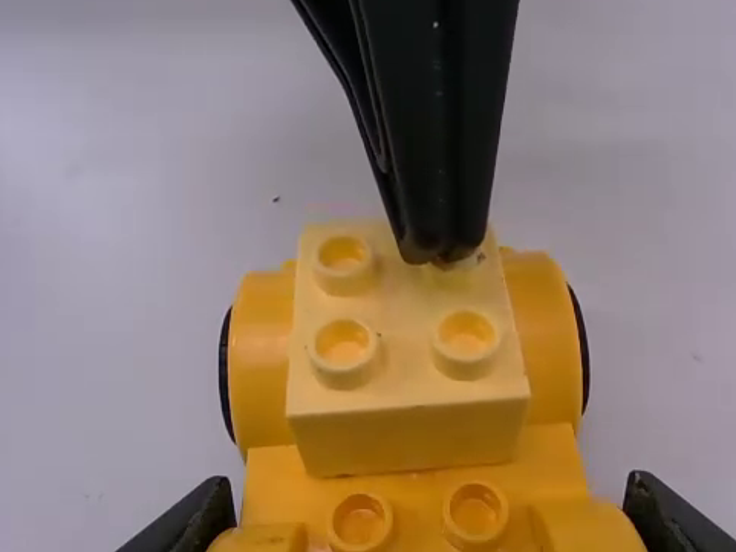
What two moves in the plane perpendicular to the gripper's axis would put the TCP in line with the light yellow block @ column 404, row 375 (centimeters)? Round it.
0 centimetres to the left / 3 centimetres up
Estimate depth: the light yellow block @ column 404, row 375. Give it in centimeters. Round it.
roughly 8 centimetres
